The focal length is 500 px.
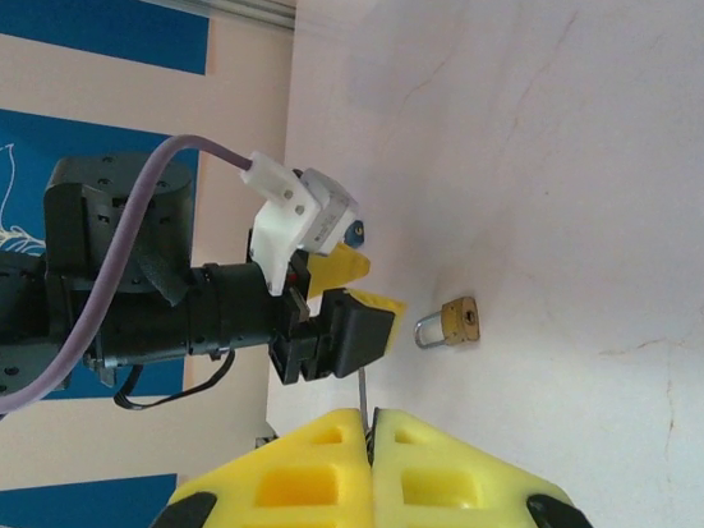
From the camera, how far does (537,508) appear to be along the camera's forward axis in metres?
0.060

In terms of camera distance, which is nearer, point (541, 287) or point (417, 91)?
point (541, 287)

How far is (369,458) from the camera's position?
0.073 meters

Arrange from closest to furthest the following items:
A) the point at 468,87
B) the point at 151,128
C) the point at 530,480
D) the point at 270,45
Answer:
the point at 530,480, the point at 468,87, the point at 151,128, the point at 270,45

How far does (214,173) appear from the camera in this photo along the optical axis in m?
0.830

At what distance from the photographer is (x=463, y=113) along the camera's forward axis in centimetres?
36.4

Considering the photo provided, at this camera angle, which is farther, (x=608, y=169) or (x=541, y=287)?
(x=541, y=287)

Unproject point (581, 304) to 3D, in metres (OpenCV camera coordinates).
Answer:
(0.119, 0.021, 0.255)

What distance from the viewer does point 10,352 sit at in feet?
0.839

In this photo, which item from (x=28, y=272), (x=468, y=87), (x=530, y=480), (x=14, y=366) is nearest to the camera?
(x=530, y=480)

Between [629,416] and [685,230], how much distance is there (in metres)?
0.087

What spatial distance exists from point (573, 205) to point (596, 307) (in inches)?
2.21

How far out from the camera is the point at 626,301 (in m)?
0.231

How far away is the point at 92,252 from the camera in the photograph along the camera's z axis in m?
0.263

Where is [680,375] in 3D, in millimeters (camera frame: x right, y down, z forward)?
(138, 47, 205)

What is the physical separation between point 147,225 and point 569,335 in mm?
224

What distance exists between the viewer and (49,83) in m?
0.745

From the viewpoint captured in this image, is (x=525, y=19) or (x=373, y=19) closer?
(x=525, y=19)

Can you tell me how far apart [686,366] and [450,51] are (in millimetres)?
283

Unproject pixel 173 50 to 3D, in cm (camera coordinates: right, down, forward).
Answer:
(-28.9, -34.5, 81.1)

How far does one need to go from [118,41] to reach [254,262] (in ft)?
2.075

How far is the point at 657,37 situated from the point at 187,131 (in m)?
0.729

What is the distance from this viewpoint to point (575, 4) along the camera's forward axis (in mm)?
271
